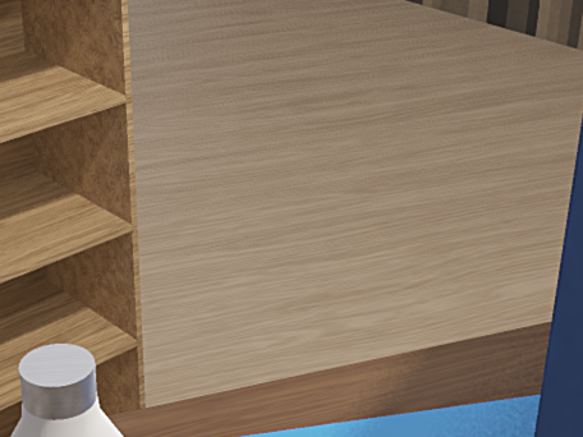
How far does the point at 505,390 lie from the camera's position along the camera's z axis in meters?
0.987

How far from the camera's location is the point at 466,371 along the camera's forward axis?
101.0 cm

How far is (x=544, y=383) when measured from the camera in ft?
2.168

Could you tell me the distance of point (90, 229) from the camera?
181.3 cm

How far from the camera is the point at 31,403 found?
455mm

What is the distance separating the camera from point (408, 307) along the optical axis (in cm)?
288.4

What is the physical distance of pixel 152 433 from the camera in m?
0.920

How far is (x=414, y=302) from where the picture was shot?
114.42 inches
